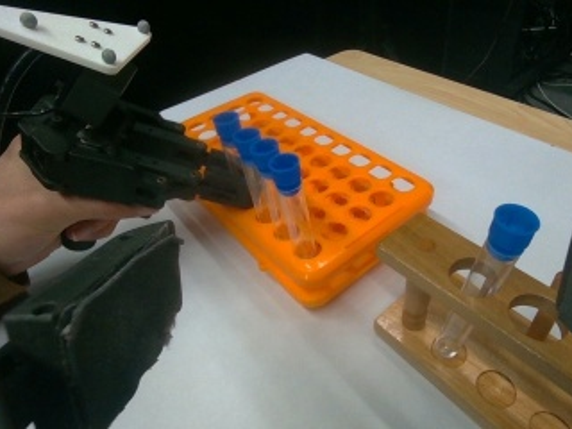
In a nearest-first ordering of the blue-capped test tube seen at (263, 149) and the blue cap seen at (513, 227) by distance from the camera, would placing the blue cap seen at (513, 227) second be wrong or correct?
wrong
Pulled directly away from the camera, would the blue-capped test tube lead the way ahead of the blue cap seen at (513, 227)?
yes
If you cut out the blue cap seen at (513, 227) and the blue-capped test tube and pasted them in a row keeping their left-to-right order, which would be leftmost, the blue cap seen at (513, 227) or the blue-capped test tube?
the blue-capped test tube
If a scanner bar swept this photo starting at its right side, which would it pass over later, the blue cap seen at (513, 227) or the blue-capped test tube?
the blue-capped test tube
